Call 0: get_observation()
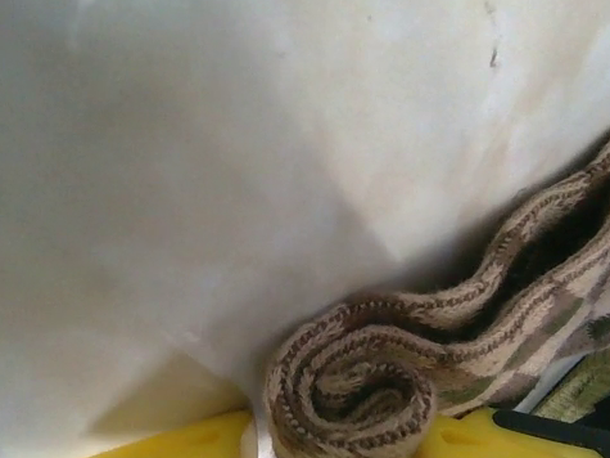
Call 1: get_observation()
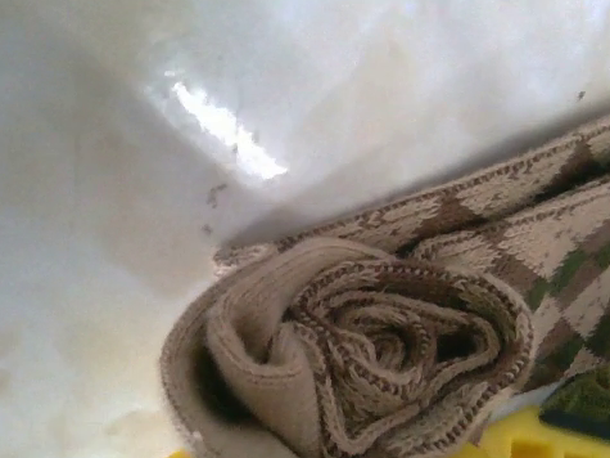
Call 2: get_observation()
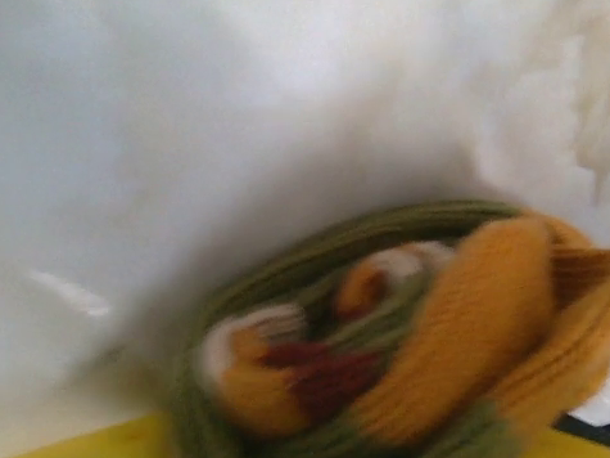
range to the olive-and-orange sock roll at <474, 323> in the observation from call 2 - 69 mm.
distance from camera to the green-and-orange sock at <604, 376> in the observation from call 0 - 205 mm.
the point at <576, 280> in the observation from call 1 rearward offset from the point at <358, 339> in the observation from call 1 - 30 mm.
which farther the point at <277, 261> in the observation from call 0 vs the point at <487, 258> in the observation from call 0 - The point at <487, 258> in the observation from call 0.
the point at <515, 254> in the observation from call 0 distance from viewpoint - 97 mm.
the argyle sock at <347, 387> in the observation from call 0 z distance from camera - 81 mm.
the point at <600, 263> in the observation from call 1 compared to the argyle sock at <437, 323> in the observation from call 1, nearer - The argyle sock at <437, 323> in the observation from call 1.
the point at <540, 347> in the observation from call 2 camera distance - 73 mm.
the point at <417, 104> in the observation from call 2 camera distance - 81 mm.
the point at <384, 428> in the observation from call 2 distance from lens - 64 mm.
